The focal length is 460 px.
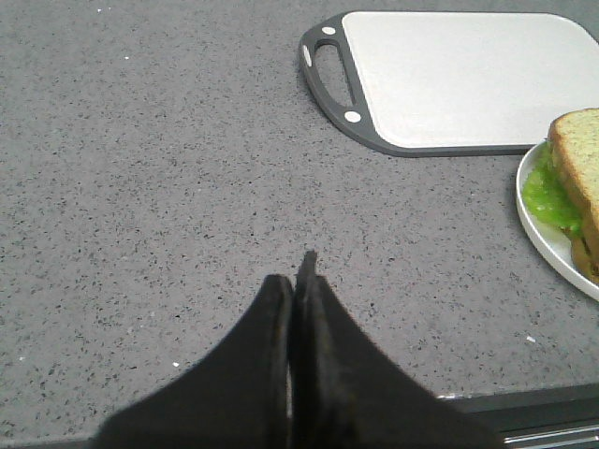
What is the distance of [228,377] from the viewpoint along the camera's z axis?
0.221 feet

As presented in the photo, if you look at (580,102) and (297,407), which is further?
(580,102)

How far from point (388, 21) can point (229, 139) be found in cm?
27.1

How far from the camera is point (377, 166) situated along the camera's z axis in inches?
15.71

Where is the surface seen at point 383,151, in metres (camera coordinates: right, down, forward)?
(0.074, -0.047, 0.409)

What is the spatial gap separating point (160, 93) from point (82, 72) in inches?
3.28

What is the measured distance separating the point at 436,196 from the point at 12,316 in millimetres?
316

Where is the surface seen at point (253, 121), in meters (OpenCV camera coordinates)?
(-0.044, -0.077, 0.426)

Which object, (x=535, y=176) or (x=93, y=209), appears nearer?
(x=93, y=209)

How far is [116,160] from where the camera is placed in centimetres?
38.1

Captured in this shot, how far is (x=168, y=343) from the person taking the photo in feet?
0.936

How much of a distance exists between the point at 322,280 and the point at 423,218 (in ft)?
0.886

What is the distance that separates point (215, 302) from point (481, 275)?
19.0cm

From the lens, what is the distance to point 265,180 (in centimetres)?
38.0

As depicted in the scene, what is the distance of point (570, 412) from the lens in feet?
0.953

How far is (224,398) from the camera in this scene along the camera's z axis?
0.061 metres

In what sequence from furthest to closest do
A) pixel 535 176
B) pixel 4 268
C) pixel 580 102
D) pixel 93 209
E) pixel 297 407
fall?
pixel 580 102 → pixel 535 176 → pixel 93 209 → pixel 4 268 → pixel 297 407

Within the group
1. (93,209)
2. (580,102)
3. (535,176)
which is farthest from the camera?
(580,102)

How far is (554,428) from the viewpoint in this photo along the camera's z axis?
29.0 cm

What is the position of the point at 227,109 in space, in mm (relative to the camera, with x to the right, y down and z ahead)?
(-69, -89, 434)

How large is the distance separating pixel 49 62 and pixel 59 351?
0.312m

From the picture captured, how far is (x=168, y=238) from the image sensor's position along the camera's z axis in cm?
33.5

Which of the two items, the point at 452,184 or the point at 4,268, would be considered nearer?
the point at 4,268
